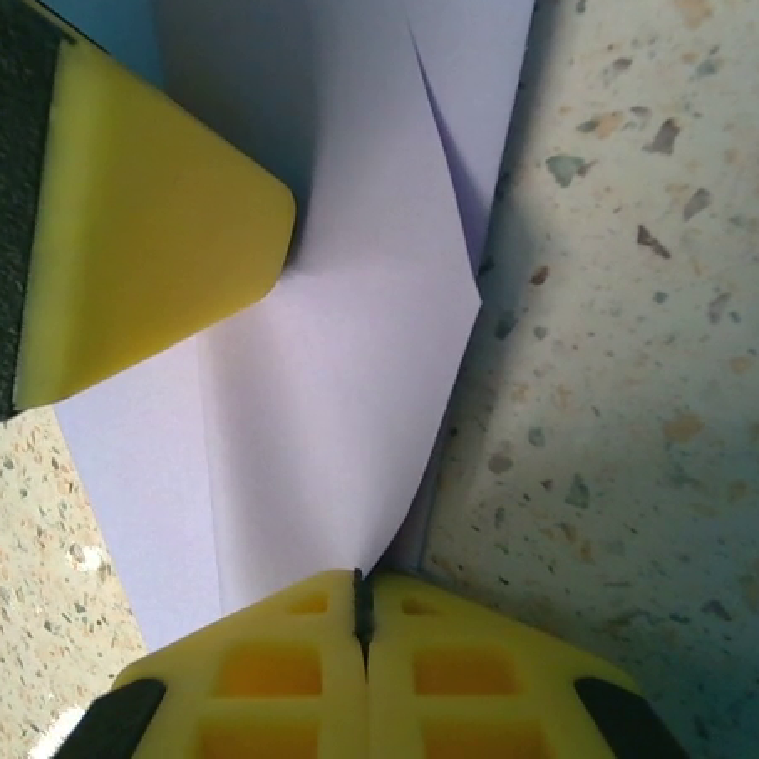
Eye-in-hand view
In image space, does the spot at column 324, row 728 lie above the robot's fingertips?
No.
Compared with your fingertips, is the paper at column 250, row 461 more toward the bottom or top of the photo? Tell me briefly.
The paper at column 250, row 461 is closer to the top edge than the fingertips.
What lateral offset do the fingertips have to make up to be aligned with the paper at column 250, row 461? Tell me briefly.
Around 1.8cm to the left.
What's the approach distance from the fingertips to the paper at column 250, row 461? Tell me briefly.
Approx. 1.7cm.
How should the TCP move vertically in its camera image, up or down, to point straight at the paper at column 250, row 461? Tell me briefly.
Nudge it up.
